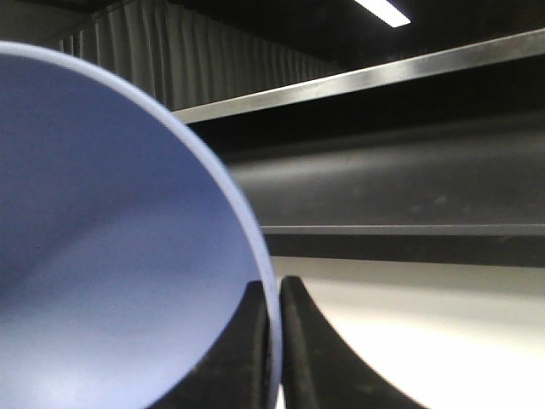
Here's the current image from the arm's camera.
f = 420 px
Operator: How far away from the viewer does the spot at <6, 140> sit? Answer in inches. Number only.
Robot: 5.1
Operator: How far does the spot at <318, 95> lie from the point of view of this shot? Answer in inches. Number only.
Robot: 11.9
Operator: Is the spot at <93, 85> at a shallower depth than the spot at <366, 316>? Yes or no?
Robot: yes
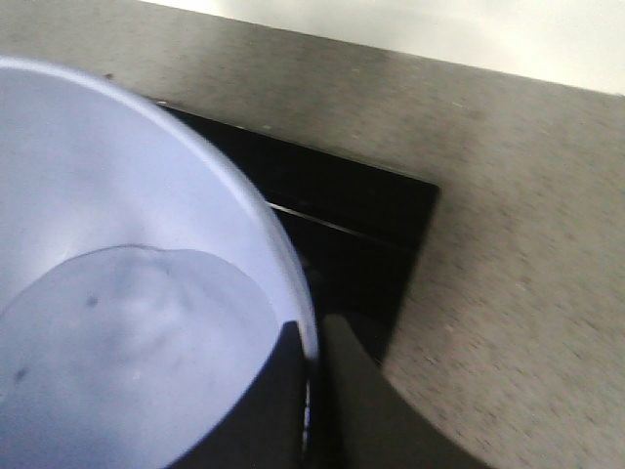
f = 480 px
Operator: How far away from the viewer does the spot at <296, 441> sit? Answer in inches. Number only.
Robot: 2.7
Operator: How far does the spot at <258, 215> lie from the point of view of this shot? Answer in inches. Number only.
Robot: 4.4
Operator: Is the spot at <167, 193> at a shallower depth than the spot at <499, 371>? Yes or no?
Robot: yes
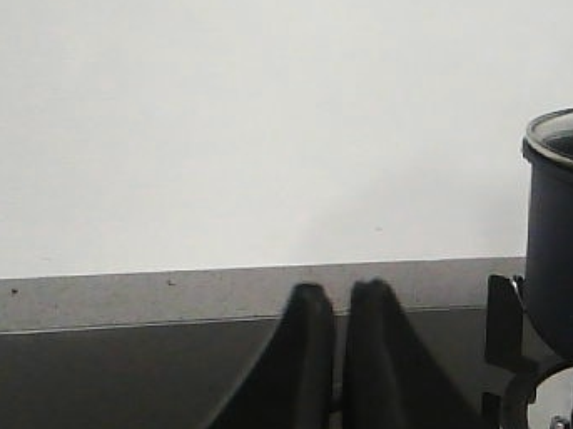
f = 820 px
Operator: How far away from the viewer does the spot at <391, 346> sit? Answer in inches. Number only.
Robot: 3.7
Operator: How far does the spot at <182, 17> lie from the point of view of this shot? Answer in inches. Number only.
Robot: 21.8
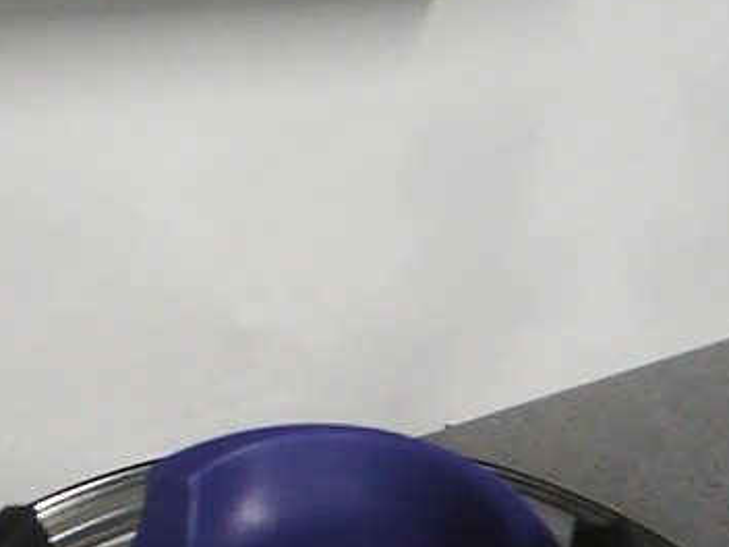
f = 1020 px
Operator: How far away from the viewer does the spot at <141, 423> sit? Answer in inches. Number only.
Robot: 18.8
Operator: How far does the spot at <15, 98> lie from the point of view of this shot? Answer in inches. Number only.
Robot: 15.1
